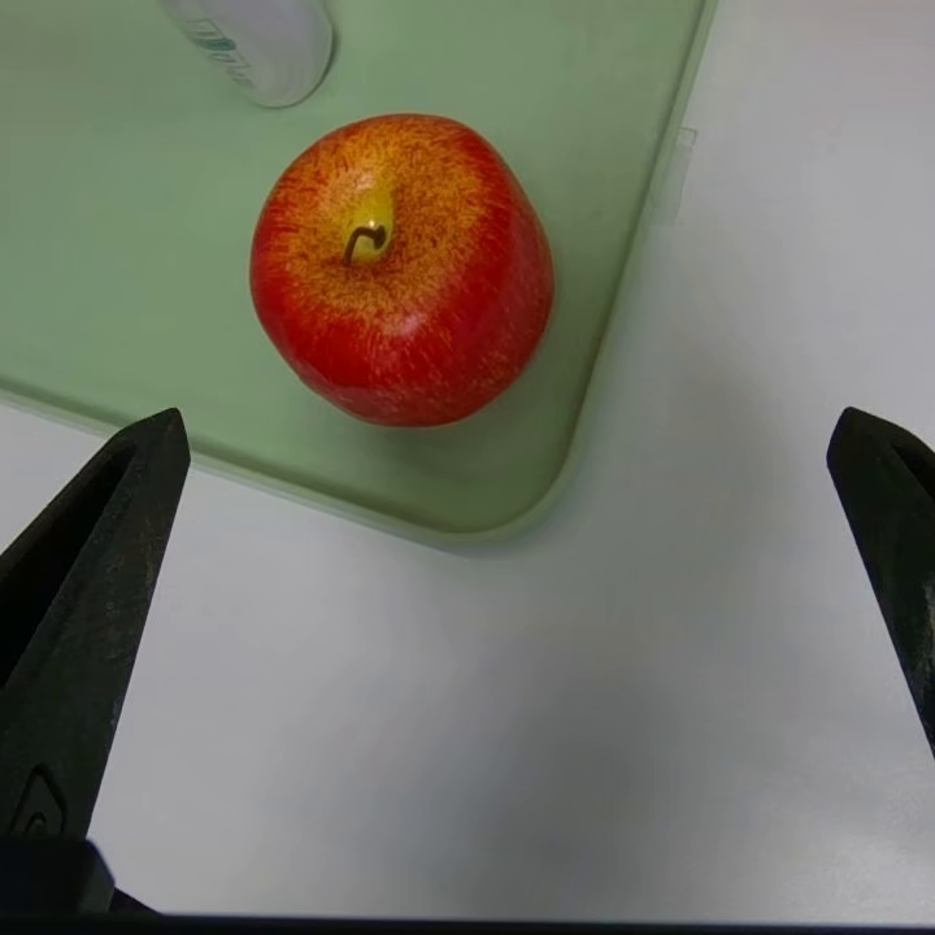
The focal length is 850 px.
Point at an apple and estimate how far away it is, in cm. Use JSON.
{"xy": [400, 242], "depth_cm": 20.0}
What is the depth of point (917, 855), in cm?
20.4
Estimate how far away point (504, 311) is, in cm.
20.4
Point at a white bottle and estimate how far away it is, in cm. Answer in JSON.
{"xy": [244, 43], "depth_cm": 26.8}
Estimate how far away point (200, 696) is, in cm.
27.7
